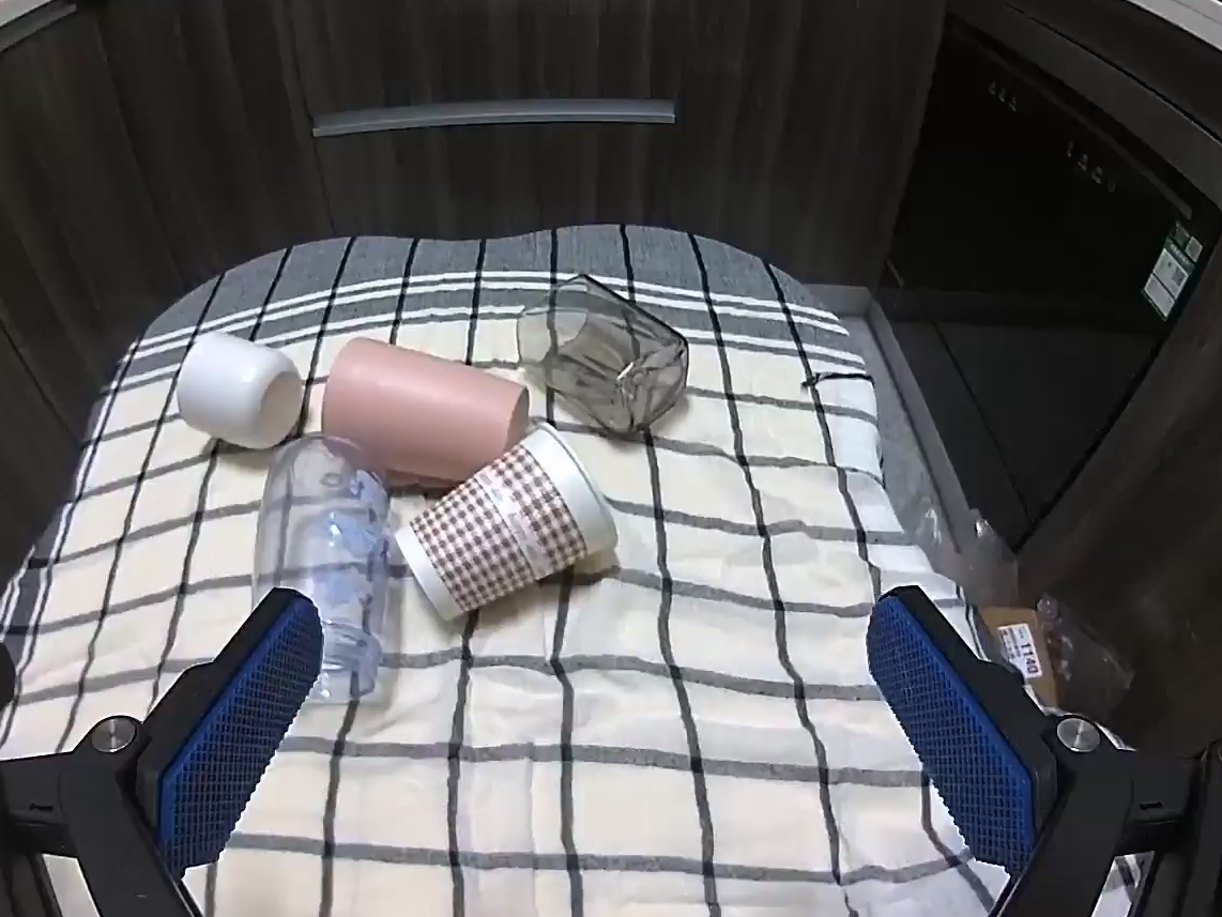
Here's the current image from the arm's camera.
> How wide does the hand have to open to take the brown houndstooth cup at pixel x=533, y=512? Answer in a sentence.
Side to side, the width of the brown houndstooth cup at pixel x=533, y=512 is about 58 millimetres.
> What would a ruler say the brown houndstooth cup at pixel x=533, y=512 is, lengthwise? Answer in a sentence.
Physically, the brown houndstooth cup at pixel x=533, y=512 is about 93 millimetres in length.
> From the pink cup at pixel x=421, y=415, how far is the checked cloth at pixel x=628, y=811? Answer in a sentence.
From the pink cup at pixel x=421, y=415 to the checked cloth at pixel x=628, y=811 it is 223 millimetres.
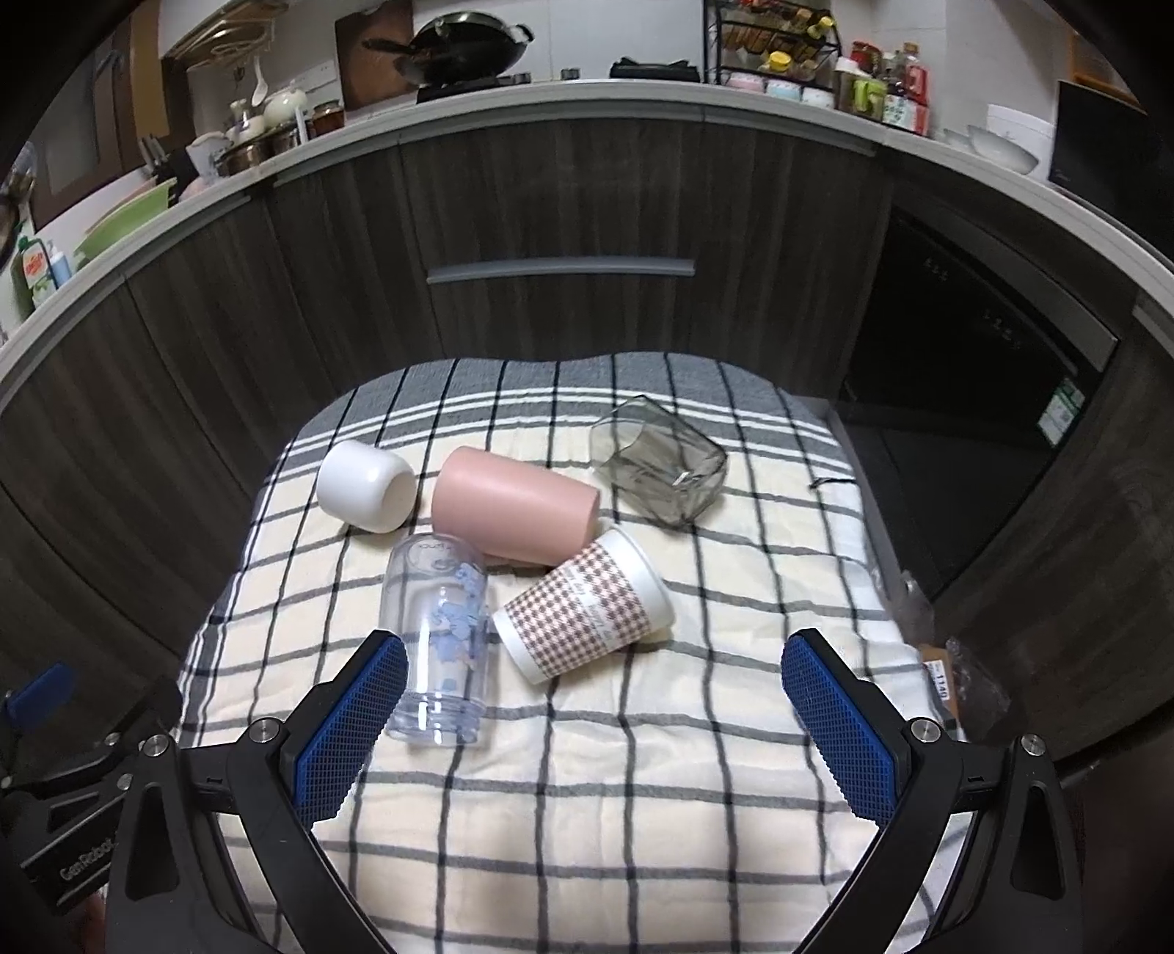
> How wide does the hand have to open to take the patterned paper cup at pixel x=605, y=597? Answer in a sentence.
Side to side, the width of the patterned paper cup at pixel x=605, y=597 is about 58 millimetres.
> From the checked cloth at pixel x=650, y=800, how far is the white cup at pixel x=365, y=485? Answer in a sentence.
From the checked cloth at pixel x=650, y=800 to the white cup at pixel x=365, y=485 it is 290 millimetres.
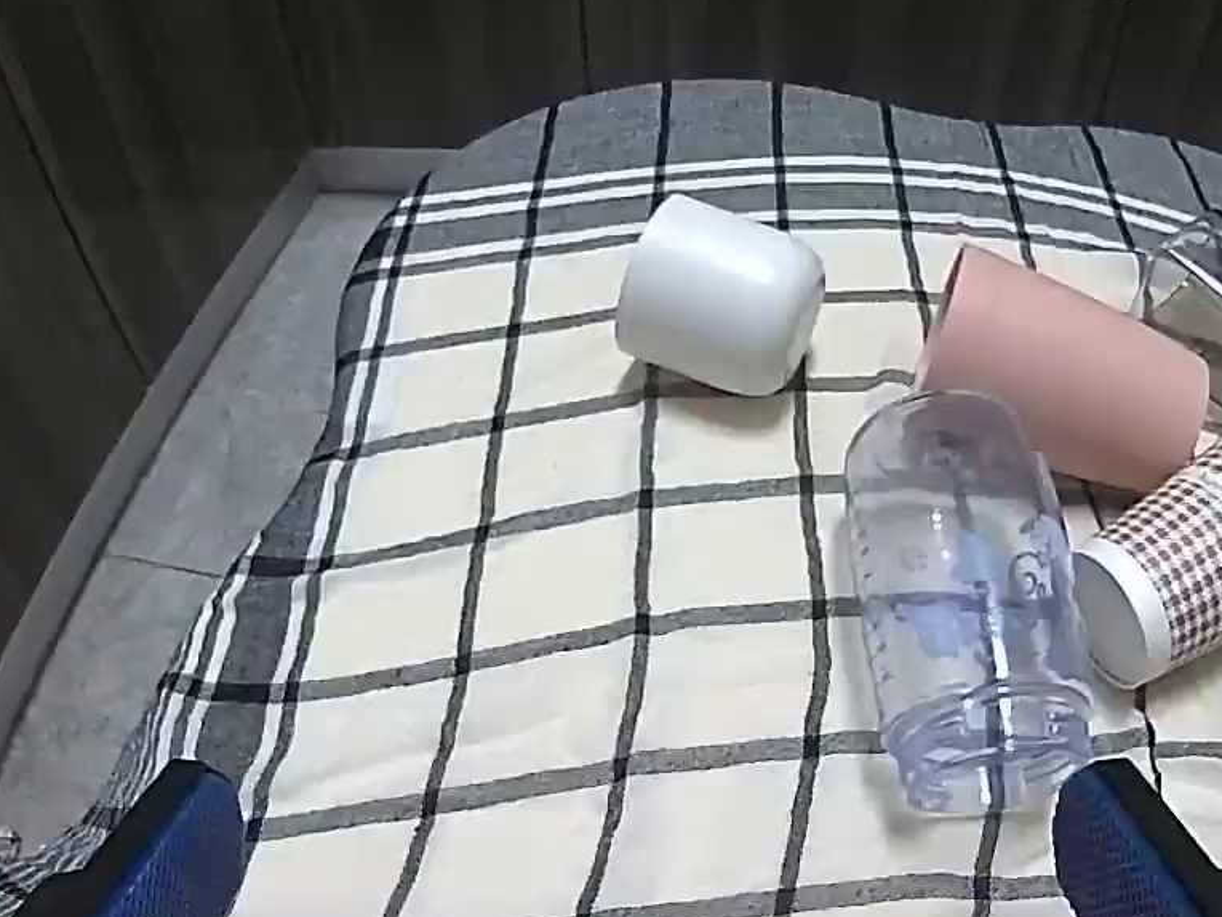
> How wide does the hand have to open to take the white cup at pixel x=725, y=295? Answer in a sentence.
Side to side, the width of the white cup at pixel x=725, y=295 is about 71 millimetres.
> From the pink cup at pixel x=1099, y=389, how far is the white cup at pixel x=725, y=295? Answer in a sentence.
From the pink cup at pixel x=1099, y=389 to the white cup at pixel x=725, y=295 it is 139 millimetres.
